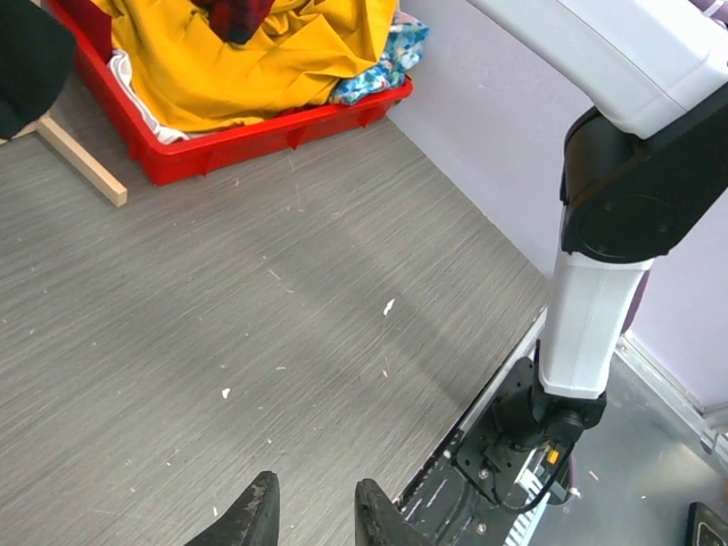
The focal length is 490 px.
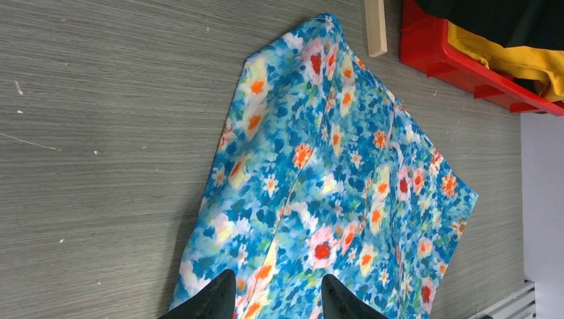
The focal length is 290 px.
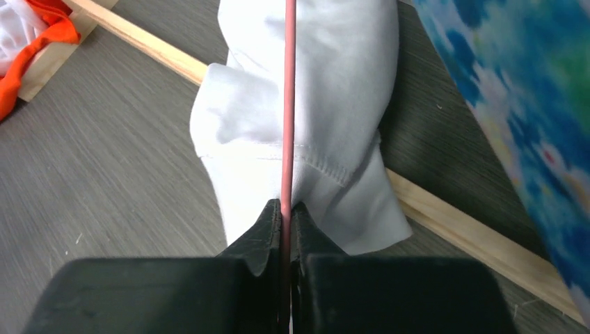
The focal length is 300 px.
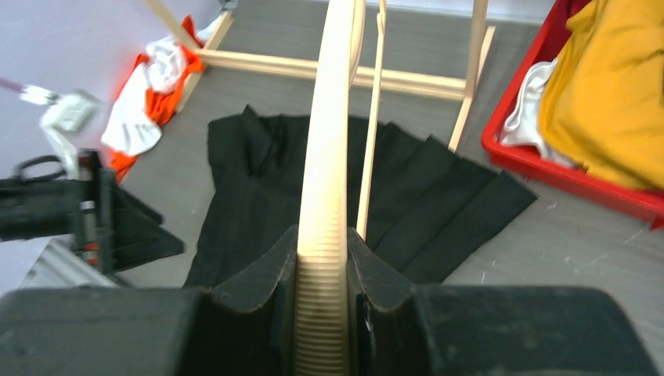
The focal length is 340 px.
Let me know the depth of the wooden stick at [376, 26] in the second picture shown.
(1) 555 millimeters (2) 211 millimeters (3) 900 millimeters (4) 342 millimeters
4
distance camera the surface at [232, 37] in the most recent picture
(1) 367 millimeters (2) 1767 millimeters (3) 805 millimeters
3
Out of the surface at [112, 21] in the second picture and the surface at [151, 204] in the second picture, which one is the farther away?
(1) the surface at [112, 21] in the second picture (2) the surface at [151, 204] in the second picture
2
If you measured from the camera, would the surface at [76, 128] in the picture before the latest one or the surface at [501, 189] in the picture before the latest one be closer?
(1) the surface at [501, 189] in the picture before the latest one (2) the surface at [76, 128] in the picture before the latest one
1
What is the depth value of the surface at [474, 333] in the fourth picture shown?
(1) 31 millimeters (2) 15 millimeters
1
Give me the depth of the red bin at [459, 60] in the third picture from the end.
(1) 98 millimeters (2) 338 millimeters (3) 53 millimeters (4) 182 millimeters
2
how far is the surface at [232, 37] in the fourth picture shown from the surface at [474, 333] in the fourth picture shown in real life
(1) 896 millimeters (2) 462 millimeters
1
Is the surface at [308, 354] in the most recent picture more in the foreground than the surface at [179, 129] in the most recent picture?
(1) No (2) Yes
2
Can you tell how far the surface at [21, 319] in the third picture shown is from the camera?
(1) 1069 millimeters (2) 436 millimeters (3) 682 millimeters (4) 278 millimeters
4
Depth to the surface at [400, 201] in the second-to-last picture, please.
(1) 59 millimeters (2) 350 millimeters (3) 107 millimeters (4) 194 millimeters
4
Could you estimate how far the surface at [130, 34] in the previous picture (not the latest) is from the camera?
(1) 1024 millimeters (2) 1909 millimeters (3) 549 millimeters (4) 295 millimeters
4
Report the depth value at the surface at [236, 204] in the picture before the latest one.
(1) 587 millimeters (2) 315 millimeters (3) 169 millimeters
3
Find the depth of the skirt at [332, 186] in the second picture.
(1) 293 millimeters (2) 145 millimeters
1
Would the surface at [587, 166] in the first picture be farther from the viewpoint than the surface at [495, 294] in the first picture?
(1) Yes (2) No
2
